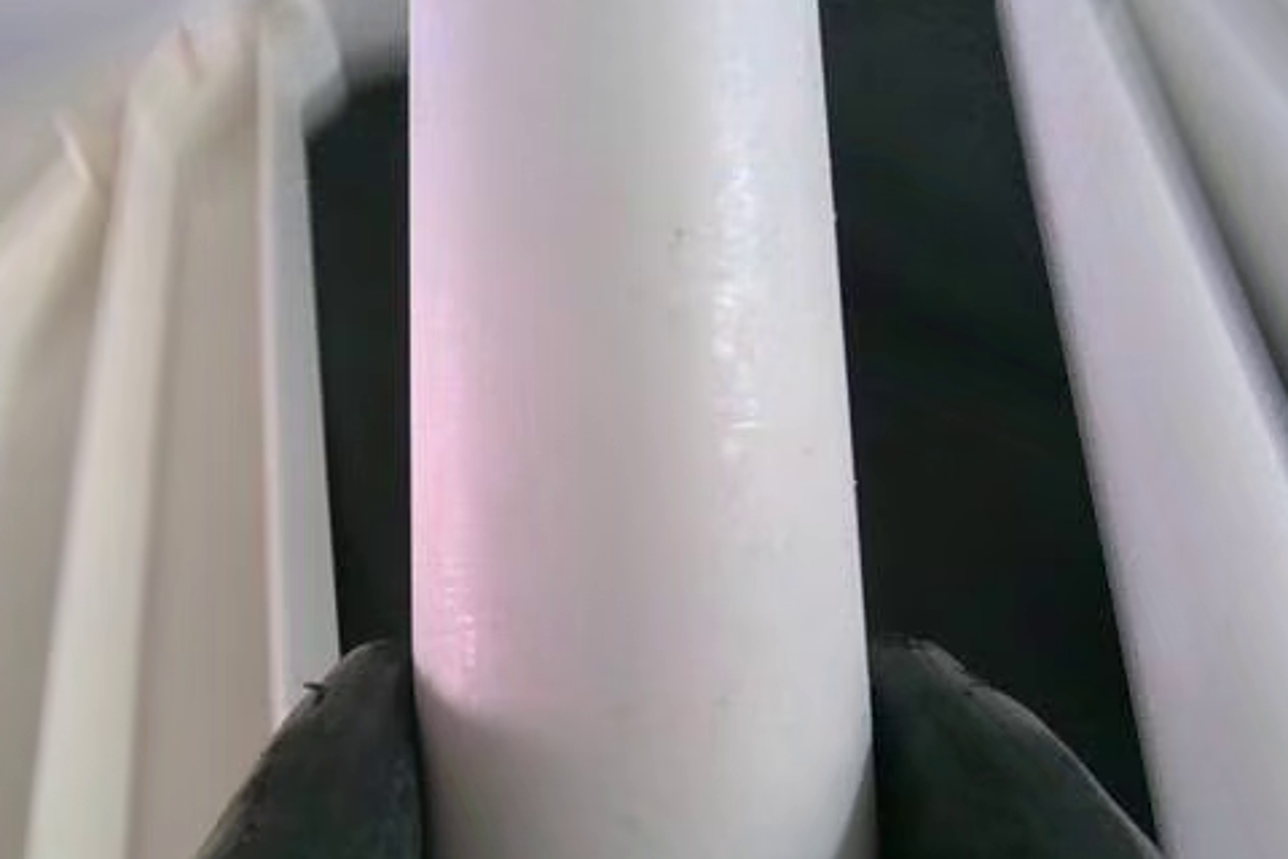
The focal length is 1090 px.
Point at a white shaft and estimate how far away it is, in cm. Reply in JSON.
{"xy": [642, 656], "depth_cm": 7.1}
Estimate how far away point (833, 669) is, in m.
0.075
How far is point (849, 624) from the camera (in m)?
0.078
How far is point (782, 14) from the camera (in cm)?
8.1
